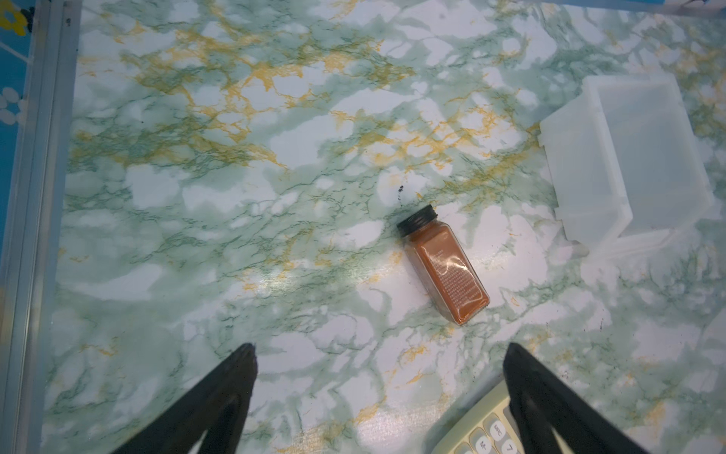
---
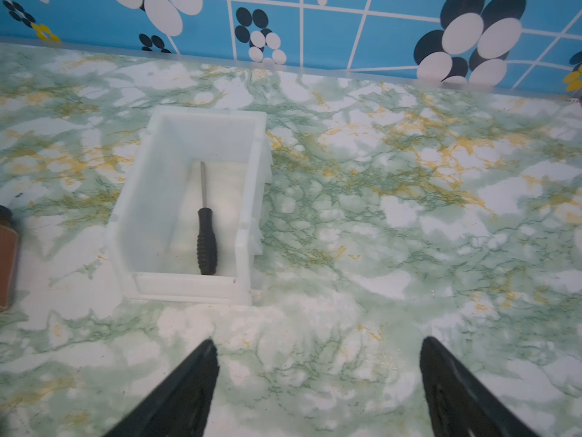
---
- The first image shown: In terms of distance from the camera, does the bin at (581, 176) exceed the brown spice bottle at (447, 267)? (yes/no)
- Yes.
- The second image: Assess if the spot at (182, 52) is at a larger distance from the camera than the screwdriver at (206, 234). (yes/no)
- Yes.
